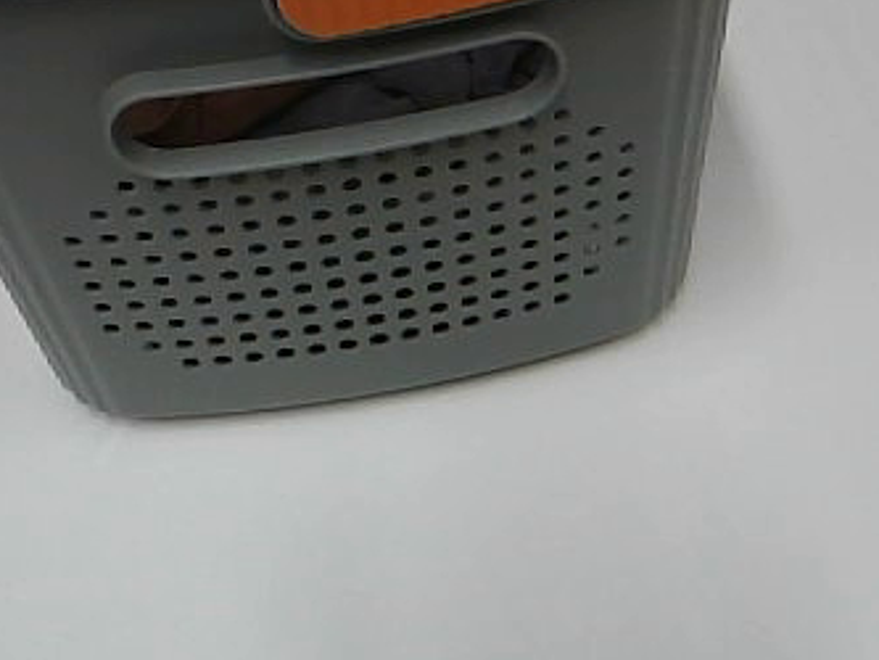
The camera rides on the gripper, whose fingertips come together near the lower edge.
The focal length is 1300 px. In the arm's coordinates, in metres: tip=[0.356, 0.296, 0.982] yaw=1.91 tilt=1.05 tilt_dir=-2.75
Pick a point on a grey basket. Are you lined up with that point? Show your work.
Grey basket: at (370, 291)
Going straight down, the gripper lands: below the image
Gap right in the image ≈ -0.037 m
Gap up in the image ≈ 0.209 m
Image right, in the arm's axes = (cos(yaw), sin(yaw)) = (cos(1.91), sin(1.91)) = (-0.333, 0.943)
Image up, in the arm's axes = (-sin(yaw), cos(yaw)) = (-0.943, -0.333)
Move = gap right × image right + gap up × image up = -0.037 × (-0.333, 0.943) + 0.209 × (-0.943, -0.333) = (-0.185, -0.104) m
New position = tip + move = (0.356, 0.296) + (-0.185, -0.104) = (0.171, 0.192) m
Distance to move = √((-0.185)² + (-0.104)²) = 0.212 m
Lined up (within 0.02 m)? 0.212 ≥ 0.02, so no
